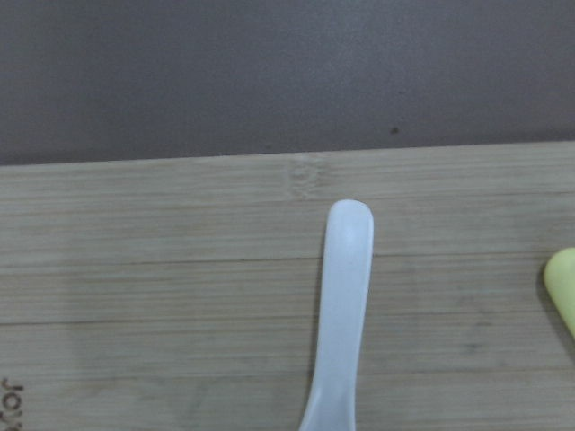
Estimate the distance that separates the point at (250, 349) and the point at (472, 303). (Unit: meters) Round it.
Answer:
0.09
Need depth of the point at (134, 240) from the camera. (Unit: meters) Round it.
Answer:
0.16
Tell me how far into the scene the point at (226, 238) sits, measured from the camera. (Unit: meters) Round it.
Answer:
0.16
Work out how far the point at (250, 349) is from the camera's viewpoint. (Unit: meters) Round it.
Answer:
0.16
